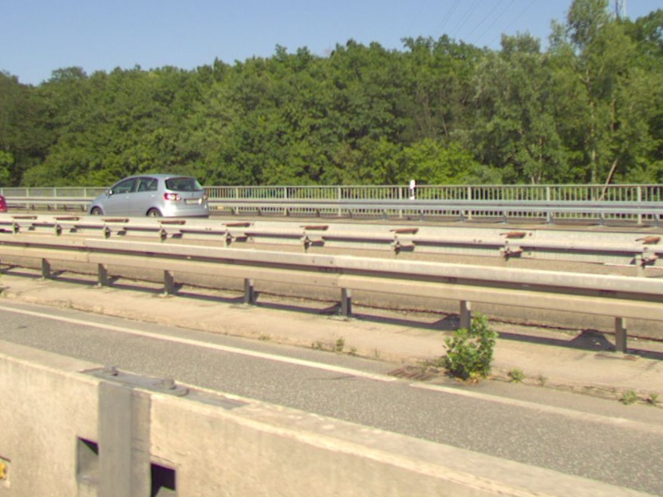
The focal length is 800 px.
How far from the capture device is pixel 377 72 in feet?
169

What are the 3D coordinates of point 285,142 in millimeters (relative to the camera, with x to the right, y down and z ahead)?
(-2973, -6569, 50106)

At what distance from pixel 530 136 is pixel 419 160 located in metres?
6.48

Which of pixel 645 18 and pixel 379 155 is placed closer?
pixel 379 155

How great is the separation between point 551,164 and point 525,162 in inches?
68.1

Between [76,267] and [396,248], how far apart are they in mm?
5357

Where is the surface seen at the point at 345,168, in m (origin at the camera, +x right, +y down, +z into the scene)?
(0.85, -4.76, 48.36)

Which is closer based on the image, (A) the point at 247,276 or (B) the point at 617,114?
(A) the point at 247,276

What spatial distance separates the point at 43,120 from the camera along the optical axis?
69175 millimetres

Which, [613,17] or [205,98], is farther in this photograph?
[205,98]

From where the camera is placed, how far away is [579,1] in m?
44.1

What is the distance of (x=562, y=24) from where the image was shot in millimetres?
44479

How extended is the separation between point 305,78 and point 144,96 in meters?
19.4

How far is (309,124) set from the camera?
50525mm

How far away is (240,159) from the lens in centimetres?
4799

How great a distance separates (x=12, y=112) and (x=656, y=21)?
53.2m

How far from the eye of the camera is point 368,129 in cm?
5208

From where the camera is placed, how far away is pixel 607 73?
144ft

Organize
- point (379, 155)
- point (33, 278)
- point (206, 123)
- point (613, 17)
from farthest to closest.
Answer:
point (206, 123) → point (379, 155) → point (613, 17) → point (33, 278)

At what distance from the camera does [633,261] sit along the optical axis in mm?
7912

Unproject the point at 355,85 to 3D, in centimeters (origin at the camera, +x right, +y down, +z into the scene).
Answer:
(166, -1109, 5509)

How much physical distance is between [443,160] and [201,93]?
1767 cm

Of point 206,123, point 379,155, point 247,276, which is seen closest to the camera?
point 247,276
